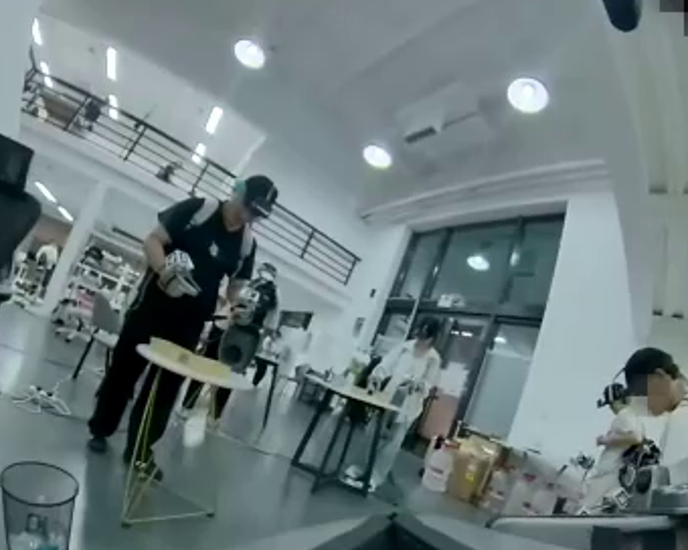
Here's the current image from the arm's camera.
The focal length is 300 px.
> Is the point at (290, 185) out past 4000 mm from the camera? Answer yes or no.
Yes
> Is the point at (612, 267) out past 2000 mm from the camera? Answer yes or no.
Yes
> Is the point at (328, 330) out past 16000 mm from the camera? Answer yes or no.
No
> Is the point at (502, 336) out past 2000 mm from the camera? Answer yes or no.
Yes
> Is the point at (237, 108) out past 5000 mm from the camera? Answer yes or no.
Yes
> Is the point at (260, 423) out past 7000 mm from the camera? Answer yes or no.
No
